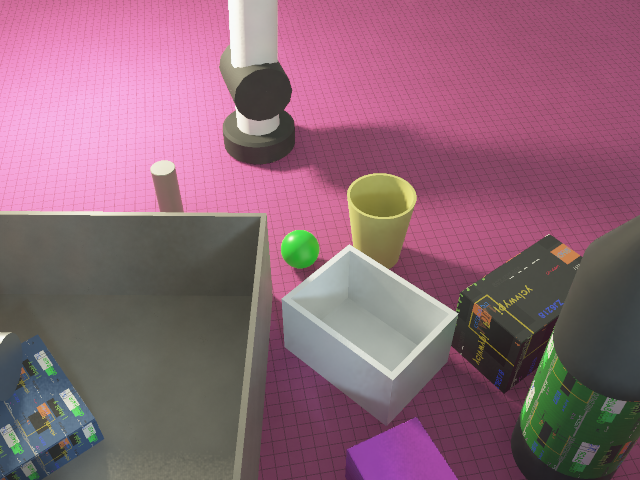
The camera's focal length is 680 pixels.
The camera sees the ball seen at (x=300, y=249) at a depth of 73 cm.
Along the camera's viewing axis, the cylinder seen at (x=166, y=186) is 77 cm out.
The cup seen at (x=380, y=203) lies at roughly 75 cm from the camera.
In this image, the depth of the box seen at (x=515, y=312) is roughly 61 cm.
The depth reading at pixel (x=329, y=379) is 65 cm.
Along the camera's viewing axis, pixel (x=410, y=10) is 119 cm out.
